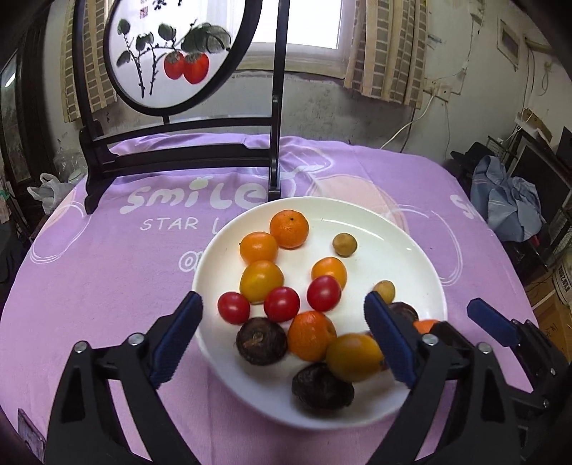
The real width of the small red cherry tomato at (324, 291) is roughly 3.1 cm.
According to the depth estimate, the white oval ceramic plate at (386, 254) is 24.9 cm from the camera.
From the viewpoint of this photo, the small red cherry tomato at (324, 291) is 17.7 cm away.
